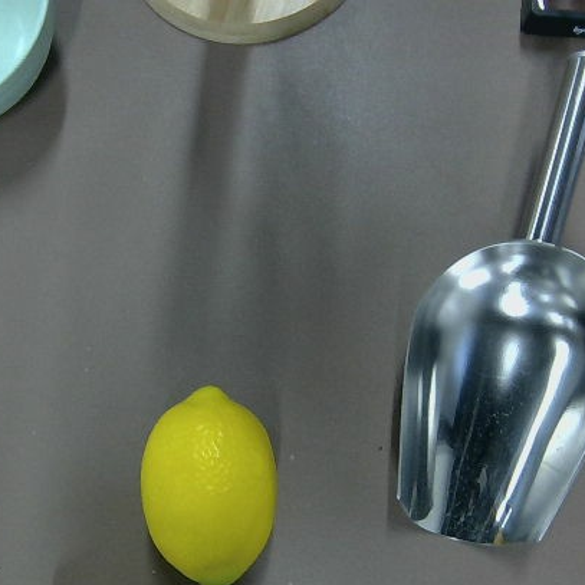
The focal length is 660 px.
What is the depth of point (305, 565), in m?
0.341
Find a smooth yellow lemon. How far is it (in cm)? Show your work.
Position in the image: (207, 475)
Endpoints: (141, 488), (276, 488)
Size in pixels = 276 - 141 = 135 px
Actual size ~ 6.2 cm
Depth = focal length * actual size / size in pixels = 660 * 6.2 / 135 = 30.3 cm
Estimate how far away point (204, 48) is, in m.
0.390
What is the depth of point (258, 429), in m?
0.313
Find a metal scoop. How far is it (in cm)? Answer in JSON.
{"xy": [521, 341], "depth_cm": 31.8}
